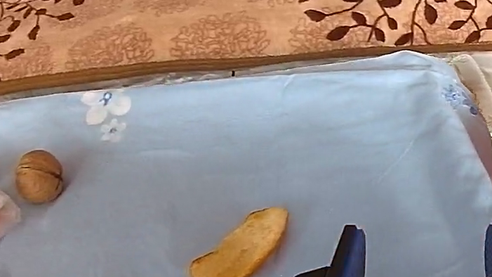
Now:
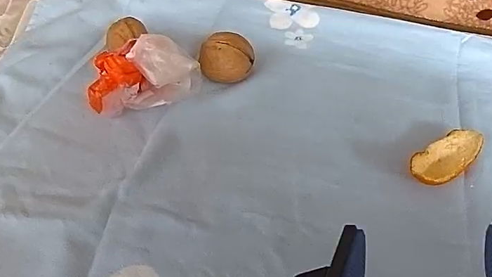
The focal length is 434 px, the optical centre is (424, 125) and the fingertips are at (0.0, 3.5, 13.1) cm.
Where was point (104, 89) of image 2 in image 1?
out of view
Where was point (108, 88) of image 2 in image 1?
out of view
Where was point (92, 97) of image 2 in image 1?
out of view
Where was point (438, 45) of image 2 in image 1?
[257, 97]
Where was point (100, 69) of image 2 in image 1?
out of view
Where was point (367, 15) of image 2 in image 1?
[183, 81]
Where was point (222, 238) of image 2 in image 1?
out of view
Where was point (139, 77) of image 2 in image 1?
out of view
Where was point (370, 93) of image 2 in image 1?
[177, 180]
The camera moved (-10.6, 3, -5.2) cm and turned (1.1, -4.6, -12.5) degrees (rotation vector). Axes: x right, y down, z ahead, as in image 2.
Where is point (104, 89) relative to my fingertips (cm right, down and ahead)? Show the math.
Match in image 1: out of view, so can't triangulate
Depth ~ 19.6 cm
Right of the camera ~ -18.2 cm
Down from the camera ~ -2.0 cm
Offset = (right, down, depth) - fingertips = (-18.2, -2.0, 19.6) - (0.0, 3.5, 13.1) = (-18.2, -5.5, 6.5) cm
Between the fingers? no
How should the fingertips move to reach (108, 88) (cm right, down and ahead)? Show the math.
Match in image 1: out of view, so can't triangulate
Depth ~ 19.7 cm
Right of the camera ~ -17.9 cm
Down from the camera ~ -2.1 cm
Offset = (right, down, depth) - fingertips = (-17.9, -2.1, 19.7) - (0.0, 3.5, 13.1) = (-17.9, -5.6, 6.6) cm
Between the fingers? no
